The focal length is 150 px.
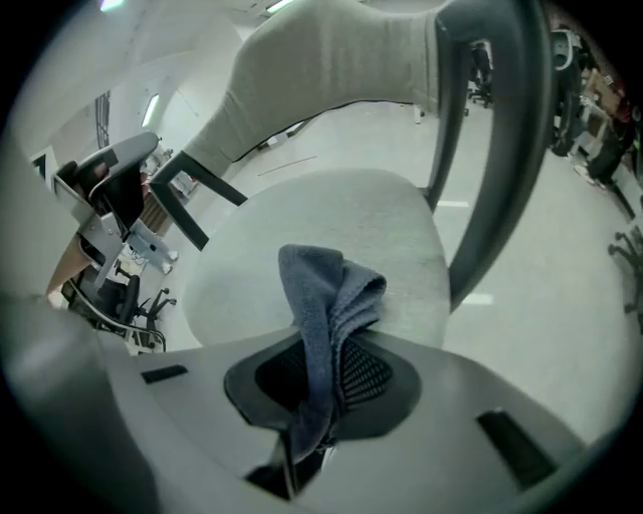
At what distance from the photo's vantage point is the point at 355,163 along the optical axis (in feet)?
3.66

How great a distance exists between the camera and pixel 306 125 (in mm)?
2531

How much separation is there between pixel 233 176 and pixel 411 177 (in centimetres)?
285.0

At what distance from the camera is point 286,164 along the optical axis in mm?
1602

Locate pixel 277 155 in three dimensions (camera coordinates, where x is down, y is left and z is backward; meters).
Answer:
(-1.445, 0.725, -1.973)

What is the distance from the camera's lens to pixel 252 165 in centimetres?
218.9

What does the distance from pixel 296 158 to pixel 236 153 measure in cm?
156.4

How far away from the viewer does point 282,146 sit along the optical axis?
2178 millimetres

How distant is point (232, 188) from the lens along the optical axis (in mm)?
343

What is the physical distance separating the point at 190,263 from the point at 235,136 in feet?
5.33

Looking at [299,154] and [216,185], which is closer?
[216,185]

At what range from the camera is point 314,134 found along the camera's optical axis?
1959mm

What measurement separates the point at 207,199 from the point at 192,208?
311 millimetres

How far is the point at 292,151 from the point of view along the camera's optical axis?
182.4 centimetres

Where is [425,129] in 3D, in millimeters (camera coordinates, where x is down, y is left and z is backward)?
(-1259, -1015, -1119)

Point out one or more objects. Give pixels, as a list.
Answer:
- blue-grey cloth [330, 297]
